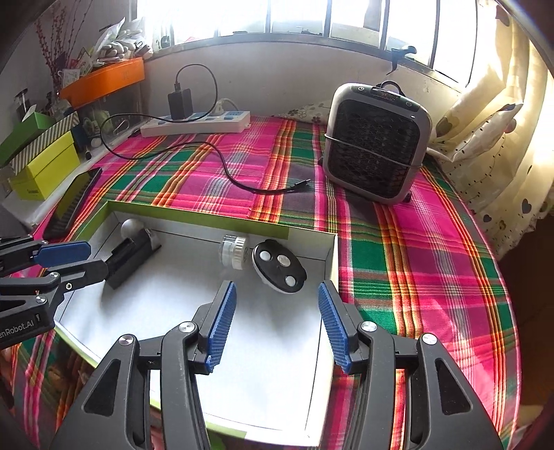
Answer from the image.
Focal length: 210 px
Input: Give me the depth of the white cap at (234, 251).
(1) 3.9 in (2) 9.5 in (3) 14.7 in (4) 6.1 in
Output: 4
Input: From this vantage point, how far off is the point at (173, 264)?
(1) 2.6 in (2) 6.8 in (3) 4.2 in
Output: 2
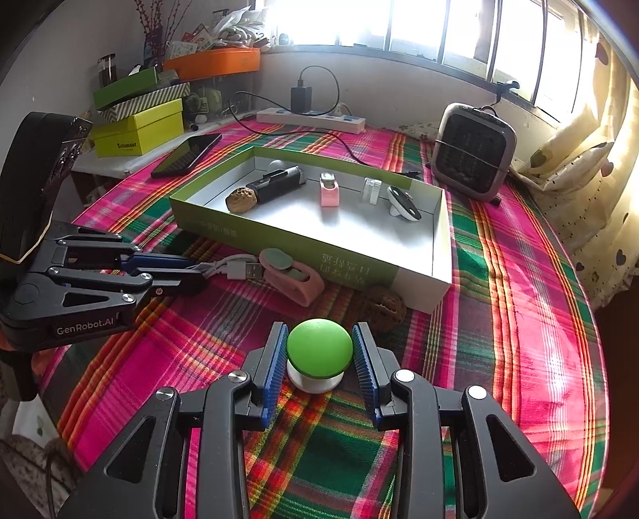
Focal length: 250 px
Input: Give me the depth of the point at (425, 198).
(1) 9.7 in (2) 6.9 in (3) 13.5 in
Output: 1
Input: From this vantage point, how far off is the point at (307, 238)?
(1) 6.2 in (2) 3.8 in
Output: 1
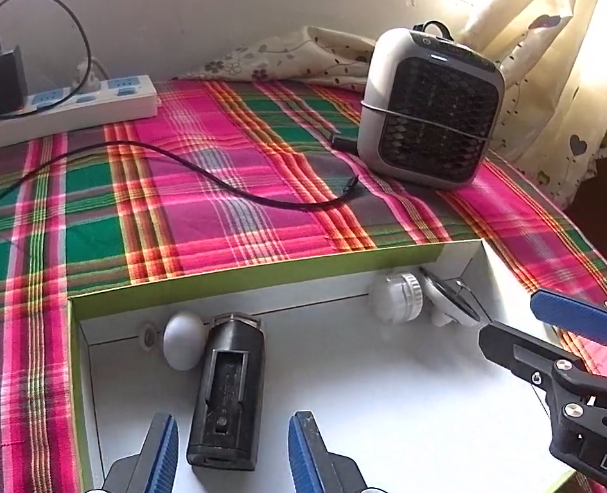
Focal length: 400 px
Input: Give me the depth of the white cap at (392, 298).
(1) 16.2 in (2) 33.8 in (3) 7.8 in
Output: 3
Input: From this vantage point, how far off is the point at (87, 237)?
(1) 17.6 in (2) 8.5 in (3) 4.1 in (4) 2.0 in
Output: 2
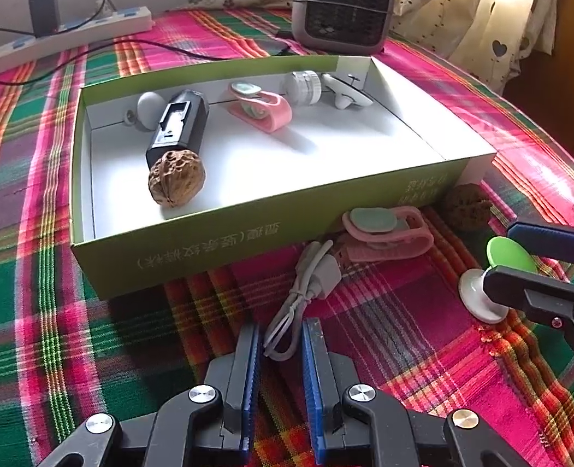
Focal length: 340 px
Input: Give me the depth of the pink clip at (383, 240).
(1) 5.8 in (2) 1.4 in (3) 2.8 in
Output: 1
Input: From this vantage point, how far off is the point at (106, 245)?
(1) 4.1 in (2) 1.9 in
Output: 1
